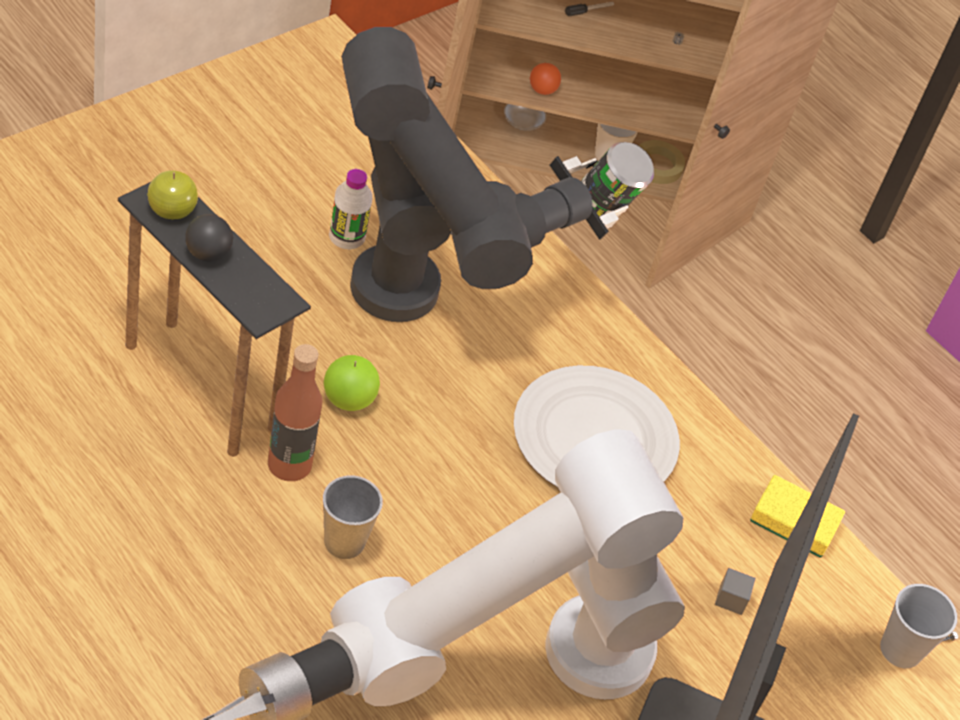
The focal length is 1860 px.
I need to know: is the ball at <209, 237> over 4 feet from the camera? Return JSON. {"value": true}
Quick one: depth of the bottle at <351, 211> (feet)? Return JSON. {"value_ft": 8.8}
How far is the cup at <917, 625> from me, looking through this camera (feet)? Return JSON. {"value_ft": 8.1}
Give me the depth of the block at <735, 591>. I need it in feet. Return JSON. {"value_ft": 8.0}
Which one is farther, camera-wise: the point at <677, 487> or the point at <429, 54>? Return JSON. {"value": "point at <429, 54>"}
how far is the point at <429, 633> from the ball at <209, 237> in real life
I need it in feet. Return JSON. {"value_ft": 1.8}
